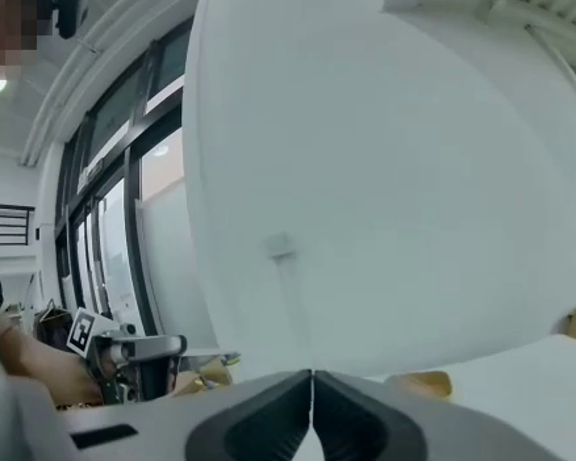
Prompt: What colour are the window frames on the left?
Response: The window frames are black.

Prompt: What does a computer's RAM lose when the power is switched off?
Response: The data stored in it

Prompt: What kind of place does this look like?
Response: An indoor room with a high ceiling

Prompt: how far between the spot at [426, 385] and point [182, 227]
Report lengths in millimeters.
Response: 1510mm

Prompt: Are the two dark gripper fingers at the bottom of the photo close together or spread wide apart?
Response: The two dark fingers are close together.

